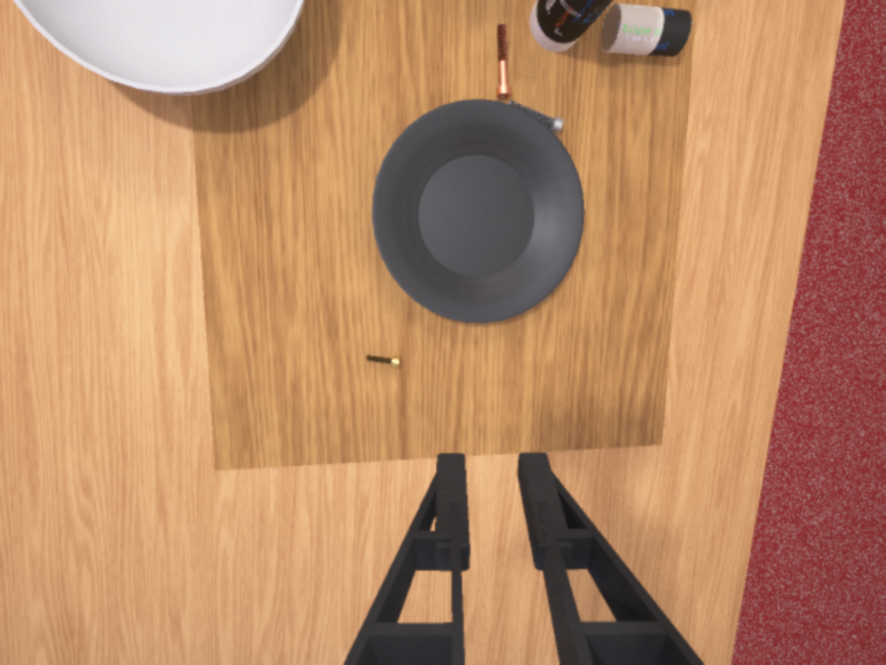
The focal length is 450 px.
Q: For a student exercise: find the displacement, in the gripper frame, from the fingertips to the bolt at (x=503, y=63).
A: right 35 millimeters / up 100 millimeters / forward 342 millimeters
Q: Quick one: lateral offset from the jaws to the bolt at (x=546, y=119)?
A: right 73 millimeters
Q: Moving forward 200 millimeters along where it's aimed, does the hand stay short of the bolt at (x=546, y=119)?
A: yes
